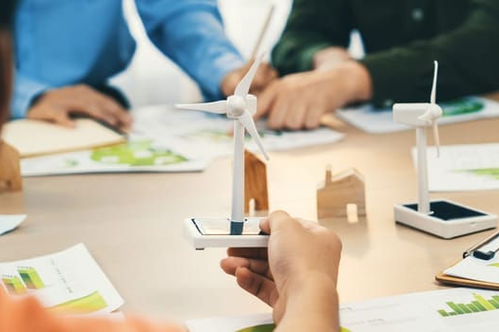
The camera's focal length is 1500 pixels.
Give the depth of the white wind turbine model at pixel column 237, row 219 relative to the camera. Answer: ~1.45 m
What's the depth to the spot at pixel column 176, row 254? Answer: ~1.53 m
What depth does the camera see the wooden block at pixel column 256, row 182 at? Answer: ~1.67 m
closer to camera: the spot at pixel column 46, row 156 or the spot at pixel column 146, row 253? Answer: the spot at pixel column 146, row 253
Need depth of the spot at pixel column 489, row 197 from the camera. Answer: ~1.69 m
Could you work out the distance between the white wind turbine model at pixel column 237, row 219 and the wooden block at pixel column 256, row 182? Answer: ~0.22 m
